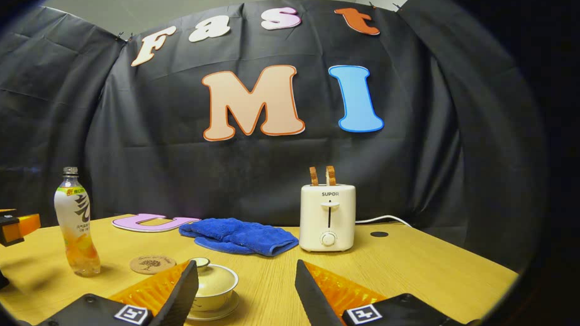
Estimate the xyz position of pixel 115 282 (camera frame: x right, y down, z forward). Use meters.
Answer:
(-0.264, 0.217, 0.170)

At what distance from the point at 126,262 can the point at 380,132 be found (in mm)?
830

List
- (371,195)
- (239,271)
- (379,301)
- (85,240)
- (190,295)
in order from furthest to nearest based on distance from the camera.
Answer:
(371,195), (239,271), (85,240), (190,295), (379,301)

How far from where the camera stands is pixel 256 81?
71.2 centimetres

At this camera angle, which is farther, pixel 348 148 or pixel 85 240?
pixel 348 148

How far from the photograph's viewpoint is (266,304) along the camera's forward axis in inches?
8.24

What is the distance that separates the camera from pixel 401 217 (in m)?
0.626

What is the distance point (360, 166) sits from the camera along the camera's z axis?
657mm

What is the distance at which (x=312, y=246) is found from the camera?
0.421m

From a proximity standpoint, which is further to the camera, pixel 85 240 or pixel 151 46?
pixel 151 46

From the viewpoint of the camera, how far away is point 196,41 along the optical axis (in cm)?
75.6

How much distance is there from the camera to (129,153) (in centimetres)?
69.9

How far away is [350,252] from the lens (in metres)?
0.413

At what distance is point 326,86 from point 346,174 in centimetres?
36.6

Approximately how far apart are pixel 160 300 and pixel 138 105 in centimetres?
100.1

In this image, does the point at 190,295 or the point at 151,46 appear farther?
the point at 151,46

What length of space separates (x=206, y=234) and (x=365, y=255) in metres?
0.403

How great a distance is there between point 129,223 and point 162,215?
0.580 feet

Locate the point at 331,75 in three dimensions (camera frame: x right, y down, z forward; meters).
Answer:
(0.171, -0.378, 0.695)

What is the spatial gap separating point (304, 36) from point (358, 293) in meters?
0.955

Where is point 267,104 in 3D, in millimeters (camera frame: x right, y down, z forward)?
(-74, -243, 703)

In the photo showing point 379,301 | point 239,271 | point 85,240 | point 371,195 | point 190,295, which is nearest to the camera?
point 379,301

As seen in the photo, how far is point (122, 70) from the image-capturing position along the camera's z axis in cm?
74.4
